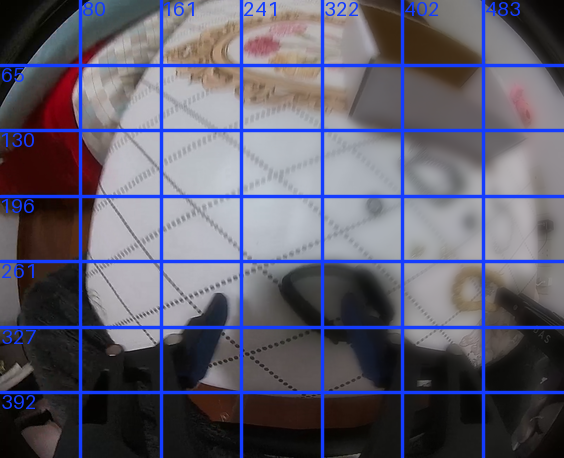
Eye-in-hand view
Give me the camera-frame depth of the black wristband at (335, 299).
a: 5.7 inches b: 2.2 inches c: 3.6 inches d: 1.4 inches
a
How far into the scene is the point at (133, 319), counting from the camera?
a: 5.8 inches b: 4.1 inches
a
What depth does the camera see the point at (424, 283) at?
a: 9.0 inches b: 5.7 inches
b
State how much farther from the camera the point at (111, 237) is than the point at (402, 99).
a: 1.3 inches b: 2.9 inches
a
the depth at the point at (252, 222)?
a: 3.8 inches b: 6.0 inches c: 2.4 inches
b
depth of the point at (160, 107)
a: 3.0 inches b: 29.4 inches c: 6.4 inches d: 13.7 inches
c
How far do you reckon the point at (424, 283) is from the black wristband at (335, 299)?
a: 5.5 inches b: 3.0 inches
b
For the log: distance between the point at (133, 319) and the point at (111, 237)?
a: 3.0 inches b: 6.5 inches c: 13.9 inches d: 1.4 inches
a
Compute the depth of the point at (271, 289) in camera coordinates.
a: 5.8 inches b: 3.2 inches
a
